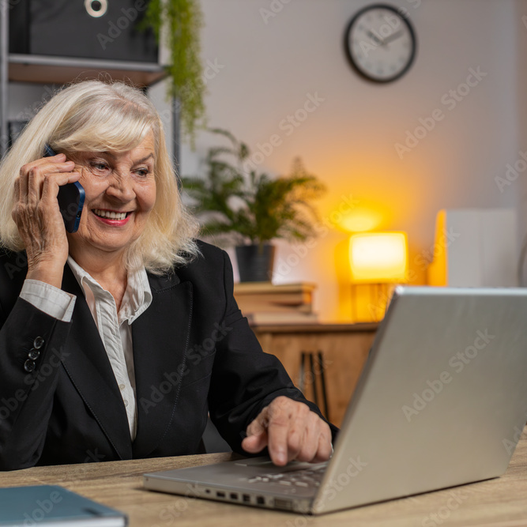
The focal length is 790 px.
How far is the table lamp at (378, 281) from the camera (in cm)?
338.1
